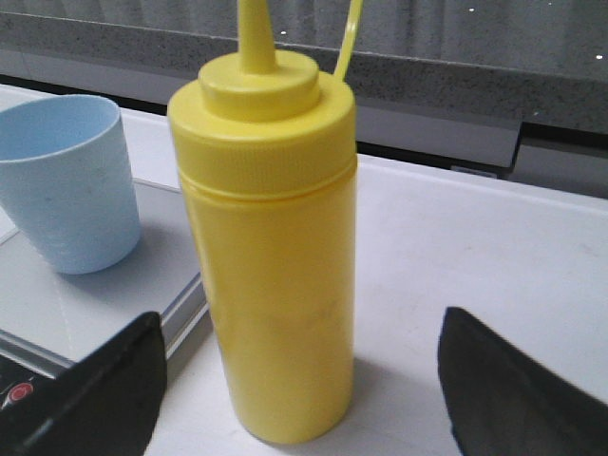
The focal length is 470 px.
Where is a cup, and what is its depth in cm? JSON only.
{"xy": [66, 180], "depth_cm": 22.3}
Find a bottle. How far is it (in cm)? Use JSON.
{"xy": [262, 127], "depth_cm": 13.5}
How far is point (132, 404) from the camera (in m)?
0.093
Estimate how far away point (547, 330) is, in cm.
27.3
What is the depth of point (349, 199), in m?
0.159
